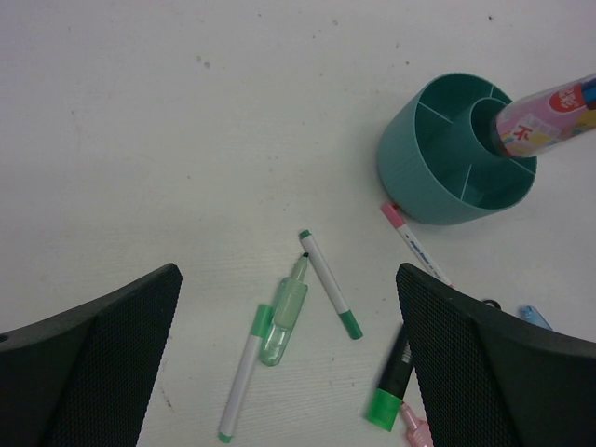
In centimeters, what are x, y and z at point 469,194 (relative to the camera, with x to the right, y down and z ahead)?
(18.5, -3.6, 40.3)

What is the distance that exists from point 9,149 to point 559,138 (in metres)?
0.48

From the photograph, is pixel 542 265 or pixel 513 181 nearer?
pixel 513 181

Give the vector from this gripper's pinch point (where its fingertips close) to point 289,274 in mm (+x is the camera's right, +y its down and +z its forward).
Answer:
(-7, 24, 222)

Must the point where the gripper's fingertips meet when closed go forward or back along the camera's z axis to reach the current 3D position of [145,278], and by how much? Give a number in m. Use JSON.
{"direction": "back", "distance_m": 0.026}

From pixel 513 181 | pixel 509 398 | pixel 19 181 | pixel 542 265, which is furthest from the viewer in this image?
pixel 542 265

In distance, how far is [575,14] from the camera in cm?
61.2

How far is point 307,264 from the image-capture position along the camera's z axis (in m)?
0.38

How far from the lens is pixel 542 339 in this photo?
2.85 inches

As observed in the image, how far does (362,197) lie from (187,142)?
0.650 ft

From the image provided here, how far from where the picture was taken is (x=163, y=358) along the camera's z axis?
32.1 cm

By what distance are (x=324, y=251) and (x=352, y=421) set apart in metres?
0.17

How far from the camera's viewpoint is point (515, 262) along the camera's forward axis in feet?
1.50

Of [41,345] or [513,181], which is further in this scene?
[513,181]

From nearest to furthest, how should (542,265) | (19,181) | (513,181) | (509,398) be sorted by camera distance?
(509,398) → (19,181) → (513,181) → (542,265)

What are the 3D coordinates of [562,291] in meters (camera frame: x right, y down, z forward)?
(0.336, 0.084, 0.467)

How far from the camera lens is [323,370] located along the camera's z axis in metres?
0.36

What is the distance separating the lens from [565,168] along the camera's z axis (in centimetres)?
52.1

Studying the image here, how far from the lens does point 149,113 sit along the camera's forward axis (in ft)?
1.20

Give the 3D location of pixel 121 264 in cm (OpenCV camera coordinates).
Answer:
(-16.6, 3.5, 32.8)

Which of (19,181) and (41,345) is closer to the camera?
(41,345)

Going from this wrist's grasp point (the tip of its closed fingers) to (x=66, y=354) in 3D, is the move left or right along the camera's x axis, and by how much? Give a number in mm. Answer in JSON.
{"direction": "left", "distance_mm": 42}

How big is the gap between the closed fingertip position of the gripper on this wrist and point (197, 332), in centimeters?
21.9

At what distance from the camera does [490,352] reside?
0.248 ft

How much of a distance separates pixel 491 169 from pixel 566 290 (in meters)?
0.24

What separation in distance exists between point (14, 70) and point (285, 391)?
0.40 metres

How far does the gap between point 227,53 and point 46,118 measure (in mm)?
195
